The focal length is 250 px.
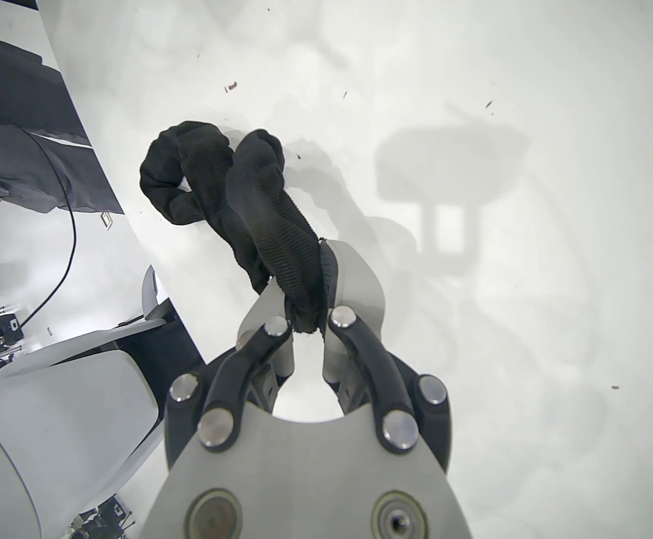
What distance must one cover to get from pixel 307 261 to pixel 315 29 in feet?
0.49

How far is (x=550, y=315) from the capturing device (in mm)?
128

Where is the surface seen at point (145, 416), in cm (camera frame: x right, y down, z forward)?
(-25.9, 23.6, 36.6)

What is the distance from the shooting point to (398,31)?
0.406ft

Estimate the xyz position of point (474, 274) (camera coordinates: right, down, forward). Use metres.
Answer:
(0.096, 0.007, 0.141)

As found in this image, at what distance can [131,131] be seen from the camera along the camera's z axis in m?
0.24

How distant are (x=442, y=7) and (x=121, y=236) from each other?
1335 mm

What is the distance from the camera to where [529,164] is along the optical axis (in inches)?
4.52

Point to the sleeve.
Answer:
(229, 194)

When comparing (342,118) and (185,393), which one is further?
(342,118)

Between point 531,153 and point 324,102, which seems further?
point 324,102

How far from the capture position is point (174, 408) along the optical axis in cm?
6.7

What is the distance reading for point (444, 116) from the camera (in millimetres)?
126

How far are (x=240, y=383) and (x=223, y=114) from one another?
0.20 metres

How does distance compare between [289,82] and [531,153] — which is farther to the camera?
[289,82]

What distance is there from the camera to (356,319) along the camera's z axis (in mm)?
81

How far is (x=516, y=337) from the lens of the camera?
0.454 feet

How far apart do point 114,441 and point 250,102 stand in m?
0.44
